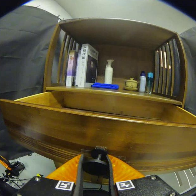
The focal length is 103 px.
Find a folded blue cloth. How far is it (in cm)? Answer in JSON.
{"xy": [105, 86], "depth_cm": 47.9}
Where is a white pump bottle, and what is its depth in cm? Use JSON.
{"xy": [108, 72], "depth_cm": 50.3}
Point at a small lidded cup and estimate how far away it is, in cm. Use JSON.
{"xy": [131, 83], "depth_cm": 48.1}
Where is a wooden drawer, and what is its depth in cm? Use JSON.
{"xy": [110, 133], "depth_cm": 12.6}
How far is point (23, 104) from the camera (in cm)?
14.1
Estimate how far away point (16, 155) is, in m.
0.672
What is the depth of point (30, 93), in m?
0.803
